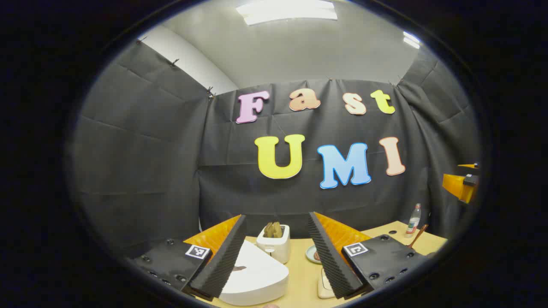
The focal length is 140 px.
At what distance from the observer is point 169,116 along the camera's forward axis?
79.0 cm

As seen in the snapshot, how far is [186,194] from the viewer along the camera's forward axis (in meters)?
0.89

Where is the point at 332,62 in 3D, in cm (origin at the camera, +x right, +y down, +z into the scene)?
(110.0, -198.5, 182.5)

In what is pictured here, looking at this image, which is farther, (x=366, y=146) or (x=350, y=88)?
(x=350, y=88)

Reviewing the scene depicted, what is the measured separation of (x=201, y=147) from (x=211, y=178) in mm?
366

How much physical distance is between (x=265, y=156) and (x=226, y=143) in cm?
38.0

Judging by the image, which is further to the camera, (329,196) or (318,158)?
(318,158)

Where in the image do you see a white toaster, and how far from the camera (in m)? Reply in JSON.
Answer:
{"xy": [274, 244], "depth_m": 0.464}

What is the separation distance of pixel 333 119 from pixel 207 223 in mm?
1349

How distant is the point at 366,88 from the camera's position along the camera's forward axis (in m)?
0.88

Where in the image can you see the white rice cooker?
(252, 276)

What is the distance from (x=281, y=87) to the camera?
1.10 m

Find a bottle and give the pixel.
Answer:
[413,220]

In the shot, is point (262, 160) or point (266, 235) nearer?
point (266, 235)

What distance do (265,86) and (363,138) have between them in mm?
1008

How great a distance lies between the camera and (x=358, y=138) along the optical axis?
78.8 centimetres

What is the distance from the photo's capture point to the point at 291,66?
220.7cm

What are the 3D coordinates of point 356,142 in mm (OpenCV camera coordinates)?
(546, -100, 786)

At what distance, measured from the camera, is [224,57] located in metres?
2.00

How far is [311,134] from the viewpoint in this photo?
2.954ft
